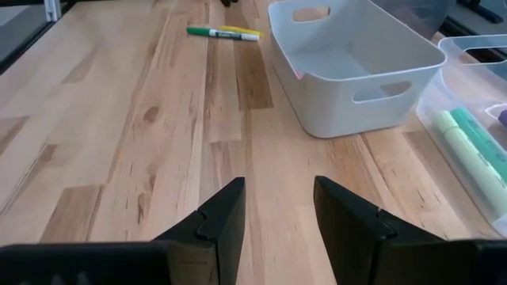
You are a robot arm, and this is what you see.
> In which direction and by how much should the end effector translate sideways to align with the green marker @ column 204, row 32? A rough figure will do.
11 cm to the left.
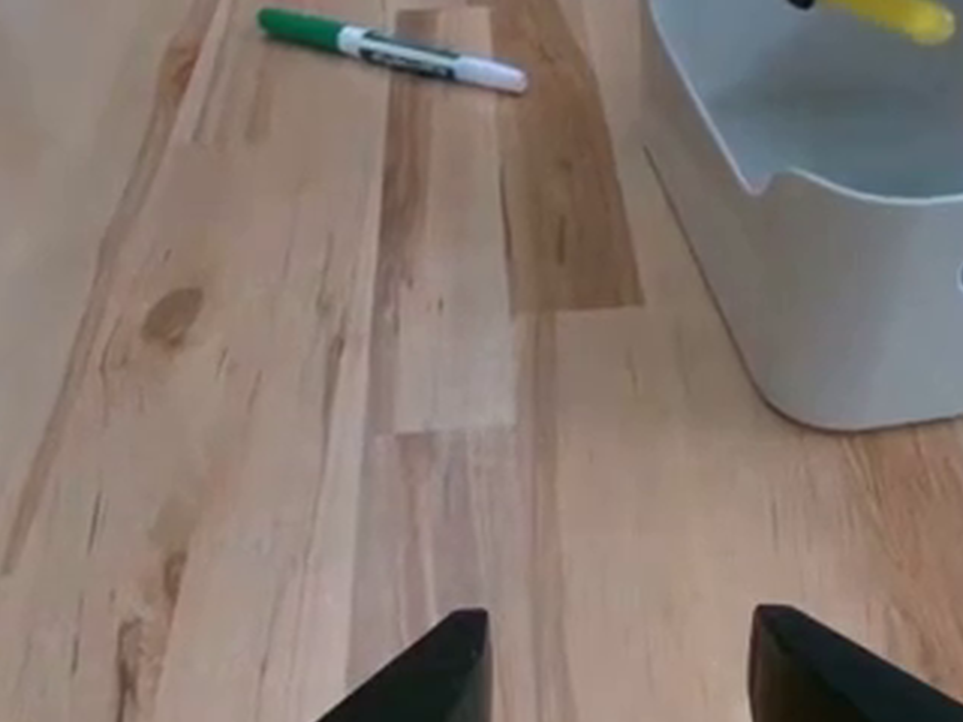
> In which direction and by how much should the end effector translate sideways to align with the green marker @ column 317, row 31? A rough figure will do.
11 cm to the left.
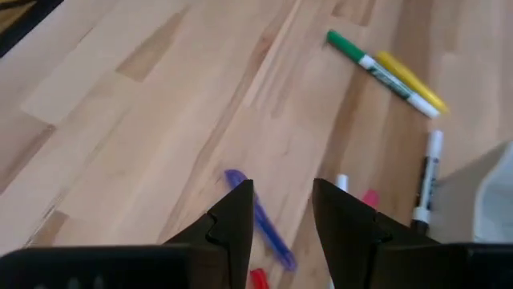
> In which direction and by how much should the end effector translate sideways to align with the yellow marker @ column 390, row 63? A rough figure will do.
12 cm to the right.
